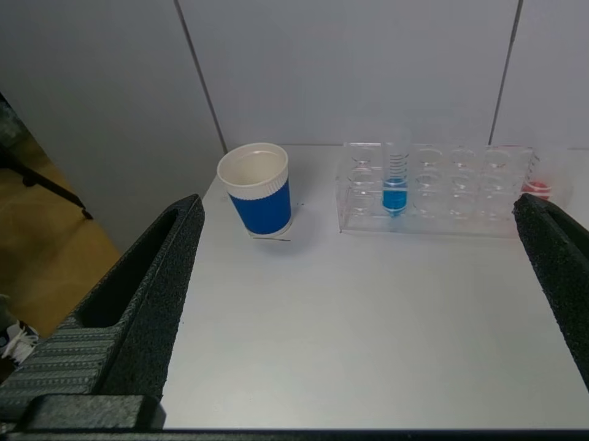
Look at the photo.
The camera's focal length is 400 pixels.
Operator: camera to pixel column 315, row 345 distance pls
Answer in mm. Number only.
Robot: 384
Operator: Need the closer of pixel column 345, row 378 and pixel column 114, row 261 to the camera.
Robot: pixel column 345, row 378
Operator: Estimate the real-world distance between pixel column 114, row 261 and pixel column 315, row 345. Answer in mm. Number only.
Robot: 1457
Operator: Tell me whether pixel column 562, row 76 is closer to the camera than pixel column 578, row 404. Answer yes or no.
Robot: No.
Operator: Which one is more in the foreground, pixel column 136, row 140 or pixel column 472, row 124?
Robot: pixel column 472, row 124
